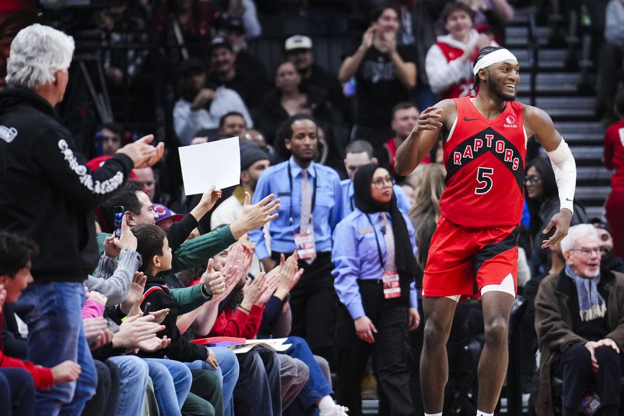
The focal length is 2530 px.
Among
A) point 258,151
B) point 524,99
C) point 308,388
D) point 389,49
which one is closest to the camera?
point 308,388

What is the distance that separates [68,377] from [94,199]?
0.68 meters

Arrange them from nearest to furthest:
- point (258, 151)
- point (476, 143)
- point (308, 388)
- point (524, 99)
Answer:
point (476, 143) < point (308, 388) < point (258, 151) < point (524, 99)

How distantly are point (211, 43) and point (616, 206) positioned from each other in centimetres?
423

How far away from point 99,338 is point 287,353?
4705mm

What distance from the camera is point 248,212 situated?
42.8 feet

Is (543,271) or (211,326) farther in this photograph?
(543,271)

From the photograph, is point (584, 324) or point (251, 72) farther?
point (251, 72)

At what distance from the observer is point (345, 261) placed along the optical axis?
55.2 ft

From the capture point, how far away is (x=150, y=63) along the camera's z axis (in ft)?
75.7

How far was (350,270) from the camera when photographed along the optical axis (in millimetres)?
16780

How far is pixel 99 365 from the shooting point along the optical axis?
420 inches

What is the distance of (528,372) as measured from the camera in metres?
18.5

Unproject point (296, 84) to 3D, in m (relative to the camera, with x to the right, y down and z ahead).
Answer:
(-0.14, -1.09, 22.32)

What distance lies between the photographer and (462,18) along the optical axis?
71.4 feet

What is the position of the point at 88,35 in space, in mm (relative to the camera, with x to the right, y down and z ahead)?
(-1888, -1457, 21334)

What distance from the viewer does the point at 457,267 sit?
1254cm

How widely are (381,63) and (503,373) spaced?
393 inches

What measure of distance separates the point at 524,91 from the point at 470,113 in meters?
13.6

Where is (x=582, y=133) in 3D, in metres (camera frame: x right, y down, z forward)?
(2.79, -0.77, 26.05)

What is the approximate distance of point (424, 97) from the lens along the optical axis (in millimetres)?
22591

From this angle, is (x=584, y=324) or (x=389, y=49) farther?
(x=389, y=49)

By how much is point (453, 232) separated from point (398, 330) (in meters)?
4.31
